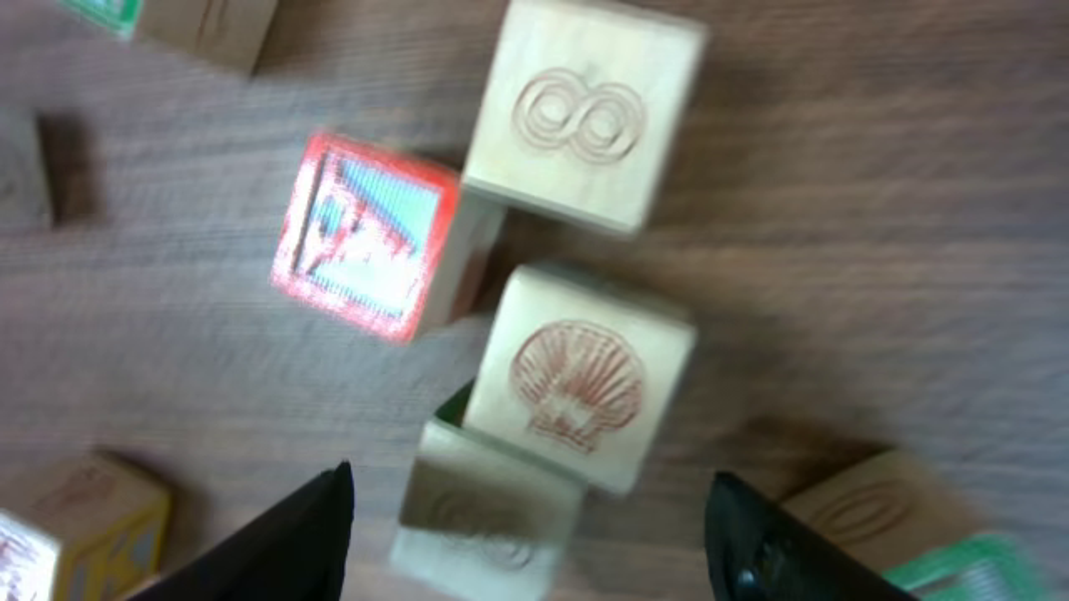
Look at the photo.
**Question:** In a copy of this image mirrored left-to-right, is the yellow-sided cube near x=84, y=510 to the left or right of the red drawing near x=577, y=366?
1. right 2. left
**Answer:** 1

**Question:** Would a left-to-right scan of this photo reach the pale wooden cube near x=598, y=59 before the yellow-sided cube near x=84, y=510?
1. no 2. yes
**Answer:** 1

